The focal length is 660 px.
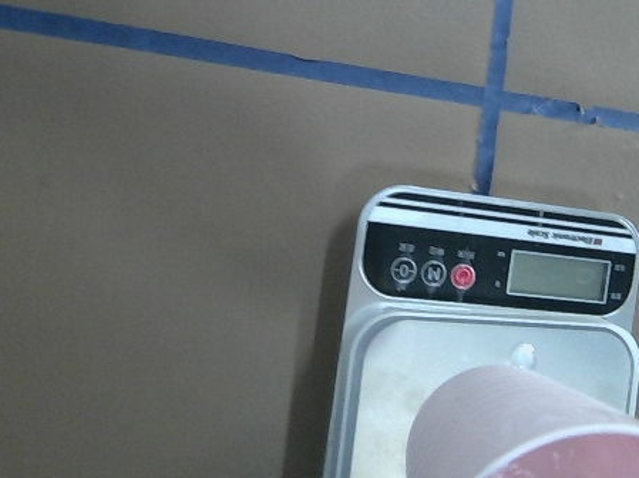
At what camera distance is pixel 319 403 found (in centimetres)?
32.1

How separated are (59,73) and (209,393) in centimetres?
15.5

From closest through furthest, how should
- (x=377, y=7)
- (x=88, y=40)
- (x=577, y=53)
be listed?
1. (x=88, y=40)
2. (x=377, y=7)
3. (x=577, y=53)

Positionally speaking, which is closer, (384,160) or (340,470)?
(340,470)

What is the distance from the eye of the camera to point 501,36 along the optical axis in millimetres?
322

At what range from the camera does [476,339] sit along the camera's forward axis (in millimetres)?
297

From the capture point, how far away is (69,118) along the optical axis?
11.42 inches

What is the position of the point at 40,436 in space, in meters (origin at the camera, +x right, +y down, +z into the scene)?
(-0.120, 0.085, 0.299)

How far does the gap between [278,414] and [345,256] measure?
0.080m

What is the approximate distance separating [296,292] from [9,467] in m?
0.142

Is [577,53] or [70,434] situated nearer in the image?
[70,434]

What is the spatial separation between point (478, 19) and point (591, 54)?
65mm

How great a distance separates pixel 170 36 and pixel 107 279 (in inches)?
4.34

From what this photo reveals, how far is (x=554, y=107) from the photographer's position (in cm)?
33.0

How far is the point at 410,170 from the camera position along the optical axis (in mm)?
319

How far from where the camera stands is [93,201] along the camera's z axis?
0.967ft

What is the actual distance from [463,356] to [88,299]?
16.6cm

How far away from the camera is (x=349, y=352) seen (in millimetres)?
288

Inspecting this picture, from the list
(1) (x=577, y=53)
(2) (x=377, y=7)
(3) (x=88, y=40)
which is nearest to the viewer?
(3) (x=88, y=40)

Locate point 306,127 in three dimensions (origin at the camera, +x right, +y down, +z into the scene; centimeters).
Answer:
(-0.6, -5.2, 30.8)

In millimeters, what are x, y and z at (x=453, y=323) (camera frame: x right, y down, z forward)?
(60, 38, 294)

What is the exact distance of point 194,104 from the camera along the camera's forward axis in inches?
11.75

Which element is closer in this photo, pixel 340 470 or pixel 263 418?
pixel 340 470
